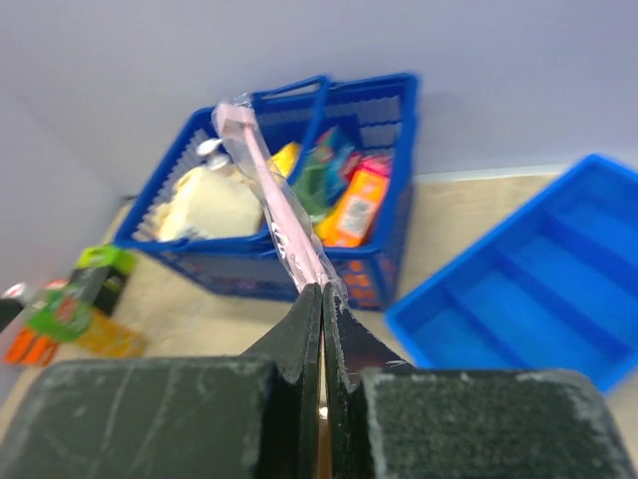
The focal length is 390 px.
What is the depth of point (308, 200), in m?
0.538
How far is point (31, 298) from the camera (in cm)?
51.5
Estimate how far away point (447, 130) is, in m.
0.619
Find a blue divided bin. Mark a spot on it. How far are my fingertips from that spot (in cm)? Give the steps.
Where the fingertips would meet: pixel (323, 292), depth ≈ 14.9 cm
Blue divided bin: pixel (541, 294), depth ≈ 46.4 cm
Forward = object depth − fingertip depth = 46.4 − 14.9 = 31.5 cm
Right of the fingertips ≈ 25.8 cm
Down from the fingertips ≈ 4.1 cm
Total distance = √(forward² + right² + down²) = √(31.5² + 25.8² + 4.1²) = 40.9 cm
